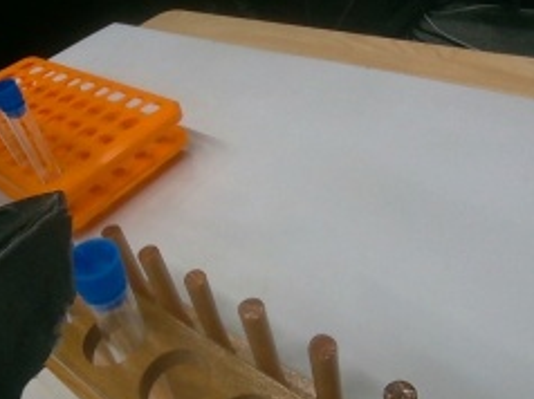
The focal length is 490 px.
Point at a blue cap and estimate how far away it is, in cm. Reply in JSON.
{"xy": [99, 267], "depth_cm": 14.2}
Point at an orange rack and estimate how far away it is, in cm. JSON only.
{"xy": [113, 133], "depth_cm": 35.6}
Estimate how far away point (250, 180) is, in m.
0.357
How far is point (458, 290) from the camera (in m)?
0.255
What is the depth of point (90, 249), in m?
0.148
